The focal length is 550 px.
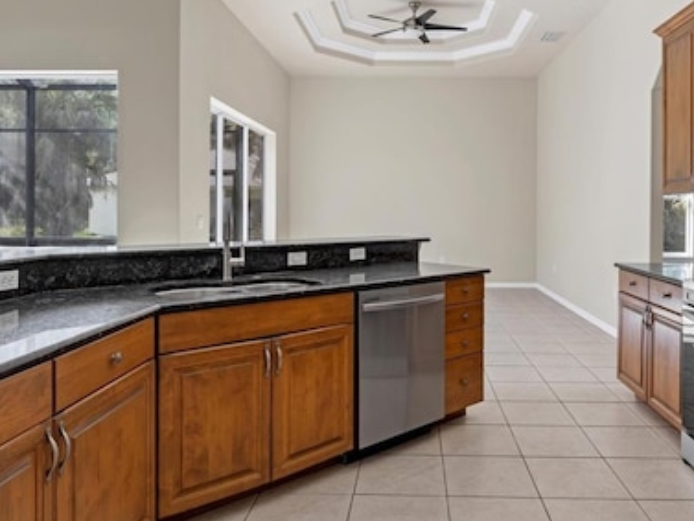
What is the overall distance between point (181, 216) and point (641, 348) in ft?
11.6

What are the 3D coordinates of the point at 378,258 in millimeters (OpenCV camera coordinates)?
(212, -20, 3525)

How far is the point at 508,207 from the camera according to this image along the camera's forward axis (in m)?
8.19

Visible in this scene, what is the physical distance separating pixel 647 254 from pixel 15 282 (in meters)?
4.26

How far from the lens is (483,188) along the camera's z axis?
821 cm

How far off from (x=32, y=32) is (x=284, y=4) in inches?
85.6

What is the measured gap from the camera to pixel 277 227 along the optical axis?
8050mm

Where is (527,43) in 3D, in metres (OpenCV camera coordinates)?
(2.19, -2.64, 6.30)

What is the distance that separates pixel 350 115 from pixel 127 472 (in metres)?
6.99

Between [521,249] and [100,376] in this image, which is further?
[521,249]

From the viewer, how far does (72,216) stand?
17.0 feet

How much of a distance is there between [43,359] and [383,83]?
737 centimetres

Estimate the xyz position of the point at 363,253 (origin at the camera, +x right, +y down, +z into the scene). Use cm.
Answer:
(12, -5, 347)

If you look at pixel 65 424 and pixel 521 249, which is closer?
pixel 65 424

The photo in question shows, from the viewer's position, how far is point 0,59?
4749 millimetres

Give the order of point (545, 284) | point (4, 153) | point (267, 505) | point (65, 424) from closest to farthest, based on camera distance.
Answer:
point (65, 424) < point (267, 505) < point (4, 153) < point (545, 284)

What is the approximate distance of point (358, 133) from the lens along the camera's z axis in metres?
8.34

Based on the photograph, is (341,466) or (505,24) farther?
(505,24)

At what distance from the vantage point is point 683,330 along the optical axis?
264 centimetres

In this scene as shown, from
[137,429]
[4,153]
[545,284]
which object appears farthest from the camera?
[545,284]

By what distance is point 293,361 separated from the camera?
2.50m

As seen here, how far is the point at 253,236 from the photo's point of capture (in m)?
7.71

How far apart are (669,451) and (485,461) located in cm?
97
